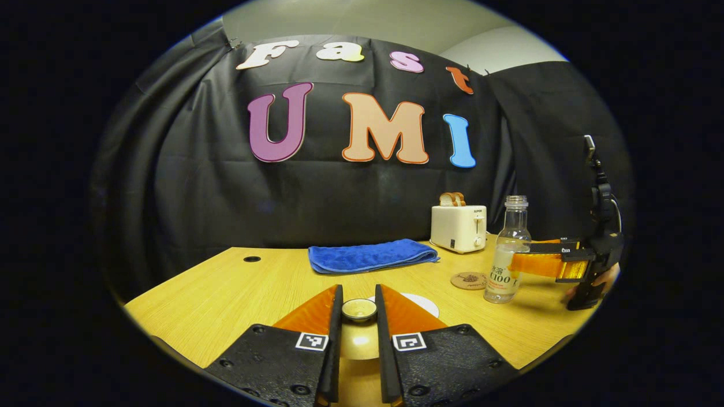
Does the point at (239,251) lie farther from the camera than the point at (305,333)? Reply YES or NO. YES
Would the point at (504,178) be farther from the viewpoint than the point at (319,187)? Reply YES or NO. YES
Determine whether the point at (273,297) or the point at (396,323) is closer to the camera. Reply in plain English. The point at (396,323) is the nearer one.
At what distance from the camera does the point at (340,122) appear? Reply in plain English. Approximately 58.7 cm.
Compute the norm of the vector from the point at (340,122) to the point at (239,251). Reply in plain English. About 61.6 cm apart.
